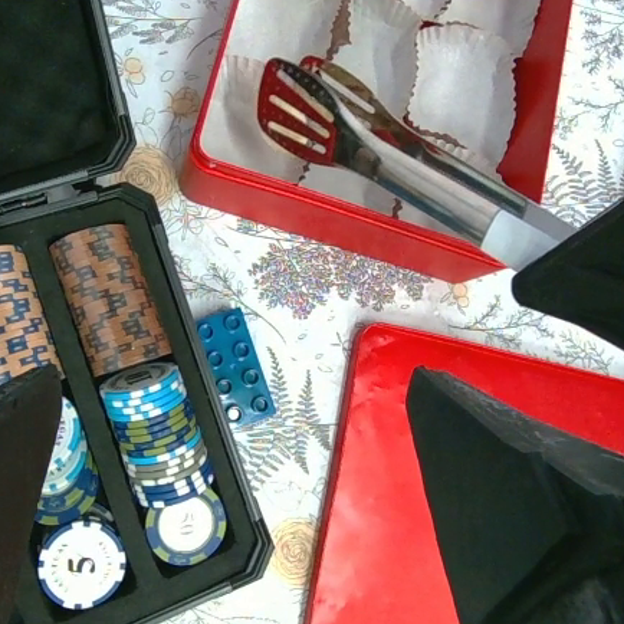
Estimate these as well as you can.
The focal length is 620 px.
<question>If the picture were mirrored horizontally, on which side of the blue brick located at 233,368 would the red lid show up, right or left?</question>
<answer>left</answer>
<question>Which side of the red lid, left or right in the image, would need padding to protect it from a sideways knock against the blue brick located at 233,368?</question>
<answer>left</answer>
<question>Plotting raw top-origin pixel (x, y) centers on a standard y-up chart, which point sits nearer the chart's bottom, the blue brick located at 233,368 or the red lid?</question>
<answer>the blue brick</answer>
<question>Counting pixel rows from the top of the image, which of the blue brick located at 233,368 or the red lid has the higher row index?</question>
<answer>the red lid</answer>
